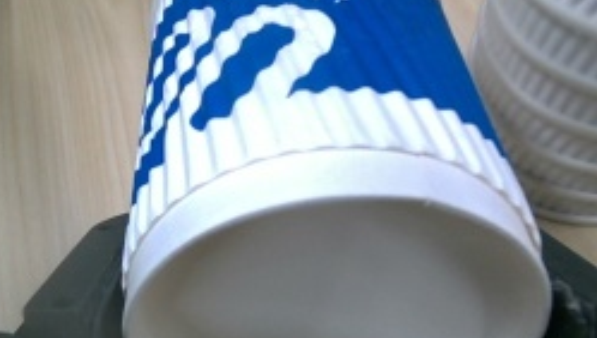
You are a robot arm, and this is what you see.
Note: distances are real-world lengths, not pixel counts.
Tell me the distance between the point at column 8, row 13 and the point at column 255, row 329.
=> 26.9 cm.
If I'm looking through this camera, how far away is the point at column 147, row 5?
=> 25.7 cm.
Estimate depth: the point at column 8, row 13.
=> 27.0 cm.
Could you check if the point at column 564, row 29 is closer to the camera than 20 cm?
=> Yes.
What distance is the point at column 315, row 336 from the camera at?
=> 7.2 cm.
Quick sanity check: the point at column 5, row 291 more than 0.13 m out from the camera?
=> Yes.
